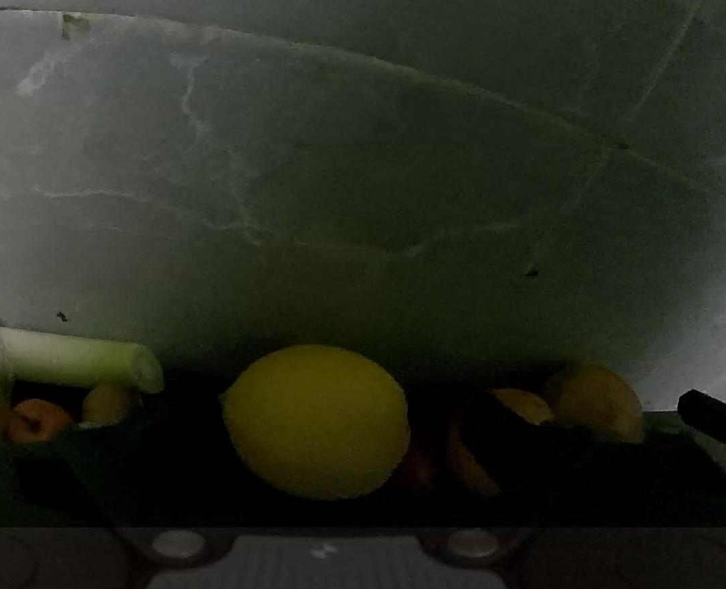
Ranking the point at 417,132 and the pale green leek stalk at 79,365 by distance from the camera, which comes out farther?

pale green leek stalk at 79,365

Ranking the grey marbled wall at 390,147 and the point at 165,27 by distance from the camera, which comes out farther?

grey marbled wall at 390,147

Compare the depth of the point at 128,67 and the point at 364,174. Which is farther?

point at 364,174

